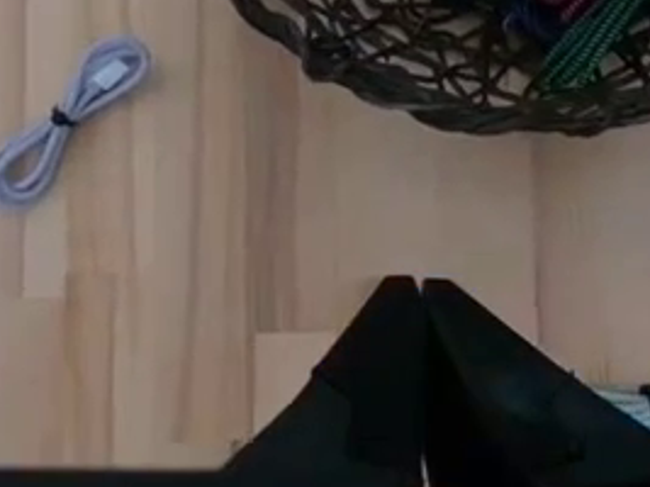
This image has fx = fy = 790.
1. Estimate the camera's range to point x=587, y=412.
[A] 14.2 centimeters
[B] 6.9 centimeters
[B]
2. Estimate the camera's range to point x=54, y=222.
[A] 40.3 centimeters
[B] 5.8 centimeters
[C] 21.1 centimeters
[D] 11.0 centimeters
[A]
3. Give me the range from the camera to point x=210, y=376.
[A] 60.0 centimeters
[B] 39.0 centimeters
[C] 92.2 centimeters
[B]
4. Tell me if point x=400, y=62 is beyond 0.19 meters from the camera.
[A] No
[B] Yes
[B]
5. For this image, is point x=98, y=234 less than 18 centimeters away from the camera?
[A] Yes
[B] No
[B]
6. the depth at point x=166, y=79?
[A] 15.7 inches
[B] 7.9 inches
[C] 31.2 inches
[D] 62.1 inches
[A]
